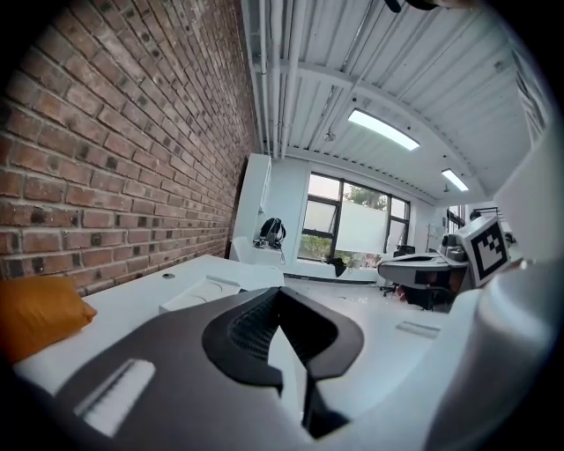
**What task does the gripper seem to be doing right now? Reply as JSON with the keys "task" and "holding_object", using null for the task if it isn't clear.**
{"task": null, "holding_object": false}

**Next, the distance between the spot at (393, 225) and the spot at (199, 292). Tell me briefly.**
~4.82 meters

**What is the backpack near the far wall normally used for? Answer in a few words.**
Carrying belongings

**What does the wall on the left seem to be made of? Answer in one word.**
Brick

